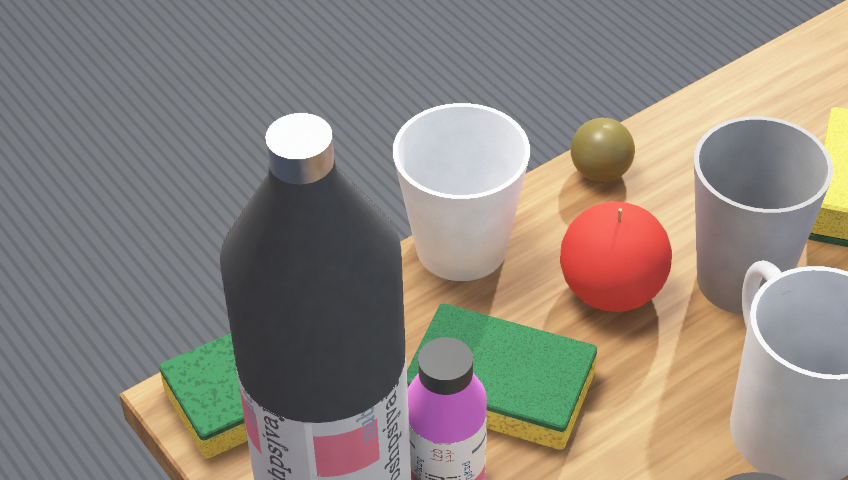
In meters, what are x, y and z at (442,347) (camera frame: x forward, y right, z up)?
(0.927, 0.010, -0.059)

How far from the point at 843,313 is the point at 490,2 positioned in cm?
151.1

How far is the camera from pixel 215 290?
208.1 centimetres

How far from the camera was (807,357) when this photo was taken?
40.83 inches

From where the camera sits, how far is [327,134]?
29.98 inches

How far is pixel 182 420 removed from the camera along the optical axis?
40.82 inches

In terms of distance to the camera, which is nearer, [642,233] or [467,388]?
[467,388]

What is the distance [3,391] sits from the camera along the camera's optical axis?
6.496ft

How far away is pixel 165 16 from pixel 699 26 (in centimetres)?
76.7

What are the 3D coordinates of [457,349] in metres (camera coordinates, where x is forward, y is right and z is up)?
(0.926, 0.018, -0.060)

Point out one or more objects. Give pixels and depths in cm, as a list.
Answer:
- mug (783, 396): 95.0 cm
- cup (461, 166): 112.6 cm

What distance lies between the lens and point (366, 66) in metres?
2.36

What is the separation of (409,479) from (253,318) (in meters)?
0.19

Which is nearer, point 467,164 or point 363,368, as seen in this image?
point 363,368

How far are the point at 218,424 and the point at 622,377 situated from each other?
0.830ft

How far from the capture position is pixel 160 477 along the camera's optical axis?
1.89 meters

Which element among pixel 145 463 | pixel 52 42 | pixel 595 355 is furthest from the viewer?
pixel 52 42

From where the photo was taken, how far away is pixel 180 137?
2.27 m
